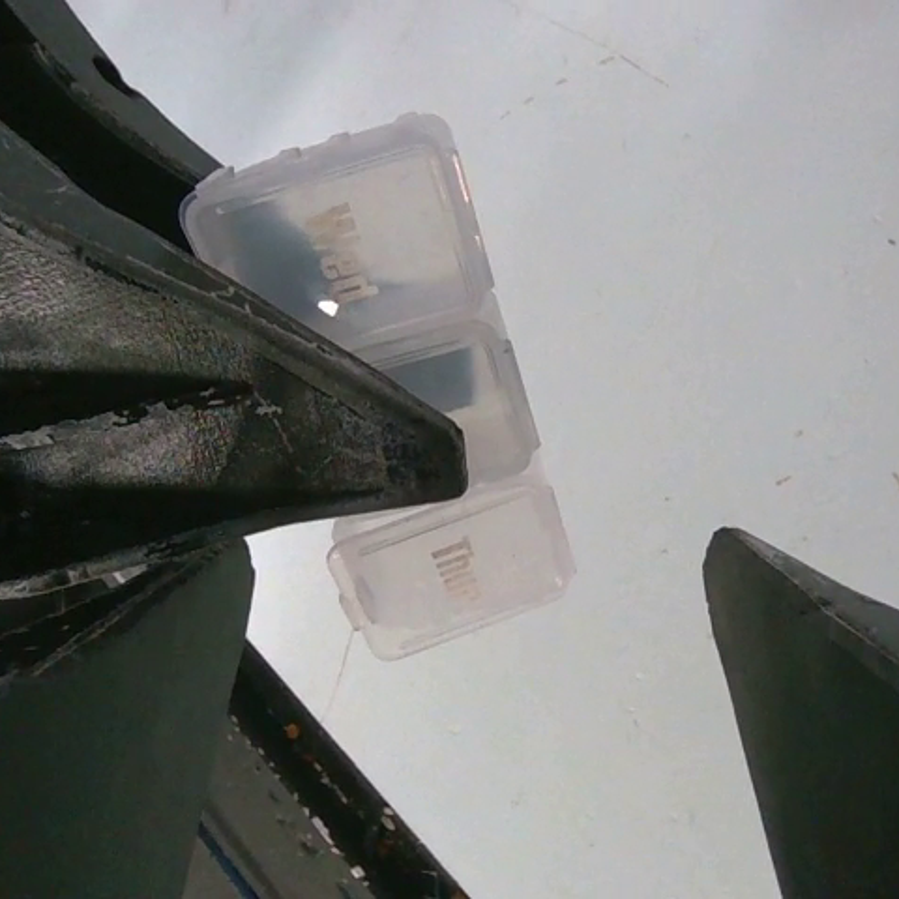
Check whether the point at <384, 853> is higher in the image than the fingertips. no
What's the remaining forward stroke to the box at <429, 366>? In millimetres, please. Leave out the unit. 7
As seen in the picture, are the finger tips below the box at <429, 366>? yes
